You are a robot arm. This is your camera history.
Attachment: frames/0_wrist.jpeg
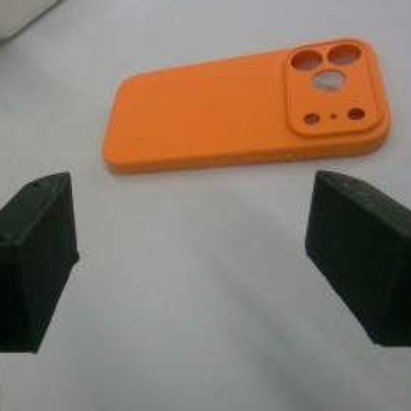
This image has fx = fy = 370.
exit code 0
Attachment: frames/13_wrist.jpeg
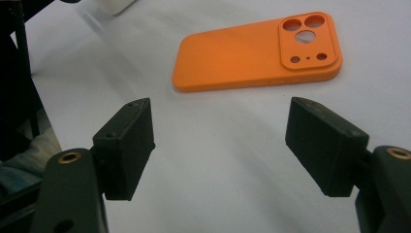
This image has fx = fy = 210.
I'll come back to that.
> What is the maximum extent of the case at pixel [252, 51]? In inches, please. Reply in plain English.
Approximately 5.9 in.
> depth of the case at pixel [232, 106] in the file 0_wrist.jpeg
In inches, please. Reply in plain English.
I'd estimate 8.2 in.
